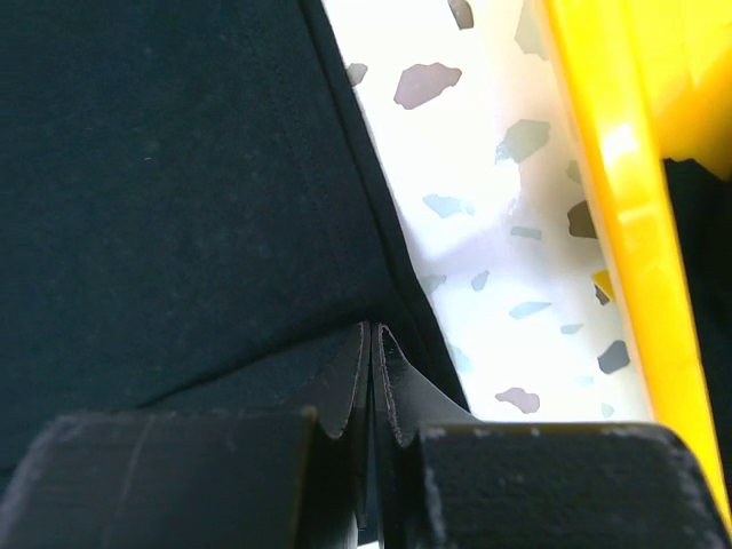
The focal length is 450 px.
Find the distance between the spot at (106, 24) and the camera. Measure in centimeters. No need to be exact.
14 cm
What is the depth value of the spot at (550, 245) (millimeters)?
157 mm
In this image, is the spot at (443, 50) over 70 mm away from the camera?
Yes
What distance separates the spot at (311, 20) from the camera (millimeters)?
133 mm
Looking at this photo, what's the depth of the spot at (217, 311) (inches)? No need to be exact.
7 in
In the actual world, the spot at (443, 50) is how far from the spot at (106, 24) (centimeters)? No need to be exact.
10 cm
